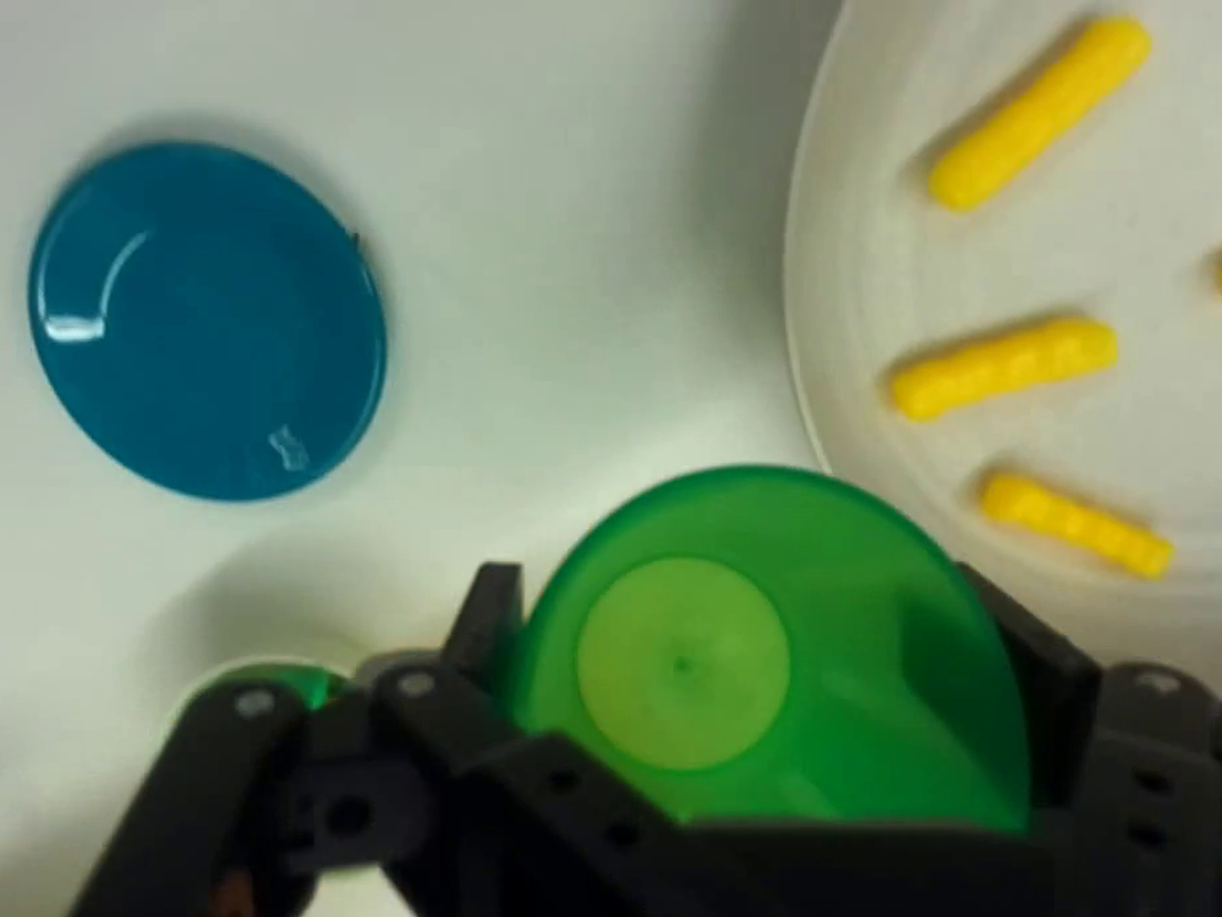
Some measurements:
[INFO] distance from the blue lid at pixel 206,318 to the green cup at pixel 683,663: 17.1 centimetres
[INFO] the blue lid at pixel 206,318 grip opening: 9.9 centimetres
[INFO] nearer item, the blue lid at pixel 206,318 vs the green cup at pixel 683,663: The green cup
